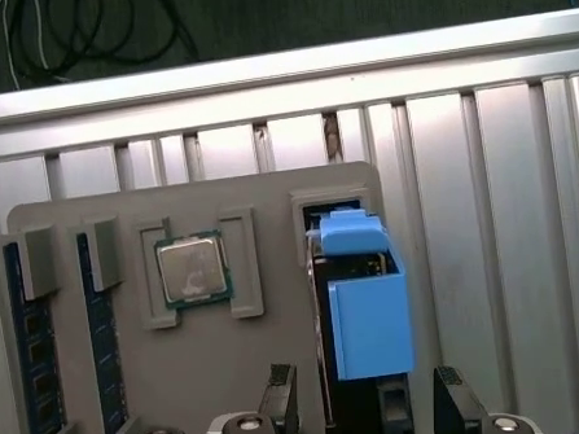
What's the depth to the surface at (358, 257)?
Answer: Roughly 13.4 cm.
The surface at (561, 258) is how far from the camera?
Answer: Roughly 28.5 cm.
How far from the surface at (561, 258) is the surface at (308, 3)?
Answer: Roughly 96.1 cm.
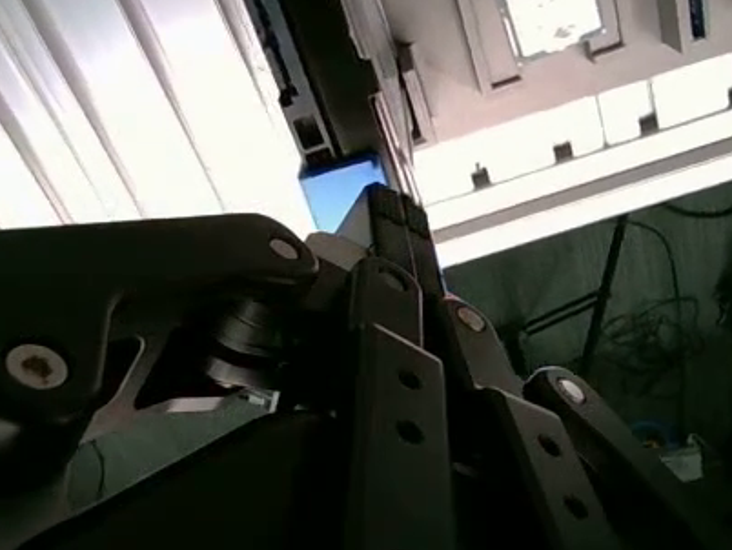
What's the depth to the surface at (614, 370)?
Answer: Roughly 145.4 cm.
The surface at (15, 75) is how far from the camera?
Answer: Roughly 32.0 cm.
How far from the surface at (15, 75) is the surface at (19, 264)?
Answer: Roughly 28.1 cm.
